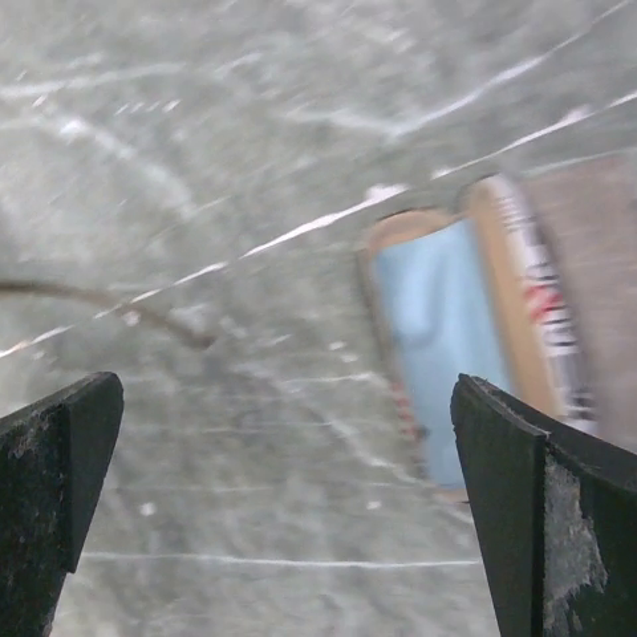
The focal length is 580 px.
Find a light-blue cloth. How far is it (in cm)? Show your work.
Pixel: (435, 295)
Endpoints: (402, 370), (499, 343)
Apparent span = √((499 − 402)² + (370 − 343)²) = 101 px
Physical span ≈ 5.3 cm
Distance from the camera = focal length × physical span / apparent span = 580 × 5.3 / 101 = 30.4 cm
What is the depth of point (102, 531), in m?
0.337
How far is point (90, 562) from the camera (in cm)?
33.7
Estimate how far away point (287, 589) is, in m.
0.330
